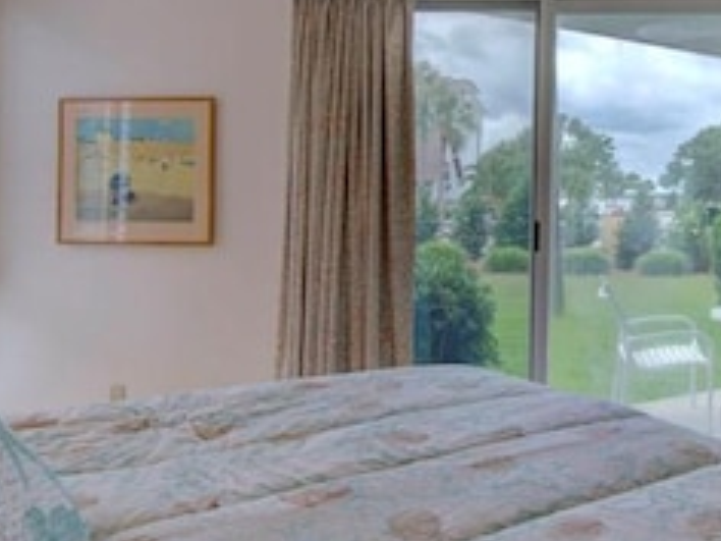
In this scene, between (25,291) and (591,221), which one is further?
(25,291)

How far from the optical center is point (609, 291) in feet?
13.3

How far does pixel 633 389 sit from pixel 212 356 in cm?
190

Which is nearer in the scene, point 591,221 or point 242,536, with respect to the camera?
point 242,536

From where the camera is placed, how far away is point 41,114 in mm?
4778

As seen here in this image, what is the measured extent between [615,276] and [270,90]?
176 cm

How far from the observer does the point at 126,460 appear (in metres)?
1.98

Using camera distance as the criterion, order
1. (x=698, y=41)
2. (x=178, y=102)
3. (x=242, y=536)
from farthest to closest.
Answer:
1. (x=178, y=102)
2. (x=698, y=41)
3. (x=242, y=536)

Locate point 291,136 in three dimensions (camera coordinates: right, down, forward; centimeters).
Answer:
(-28, -60, 432)

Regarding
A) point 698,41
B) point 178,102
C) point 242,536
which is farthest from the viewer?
point 178,102

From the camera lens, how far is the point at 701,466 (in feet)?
5.82

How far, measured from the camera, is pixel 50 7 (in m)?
4.70

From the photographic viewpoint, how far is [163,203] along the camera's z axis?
15.2 feet

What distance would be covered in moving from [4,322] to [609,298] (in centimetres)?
280

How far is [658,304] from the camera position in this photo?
3994 mm

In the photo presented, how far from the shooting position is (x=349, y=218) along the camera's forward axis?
418cm

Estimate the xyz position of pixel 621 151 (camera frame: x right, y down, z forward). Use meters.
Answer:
(1.13, -0.51, 3.96)

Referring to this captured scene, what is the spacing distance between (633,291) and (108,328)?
240 centimetres

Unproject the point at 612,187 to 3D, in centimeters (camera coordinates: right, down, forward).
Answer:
(109, -35, 399)

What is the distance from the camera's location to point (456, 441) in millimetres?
1971

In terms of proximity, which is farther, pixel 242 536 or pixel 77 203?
pixel 77 203

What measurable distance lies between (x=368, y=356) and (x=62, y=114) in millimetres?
1829

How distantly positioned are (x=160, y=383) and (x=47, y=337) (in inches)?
23.0
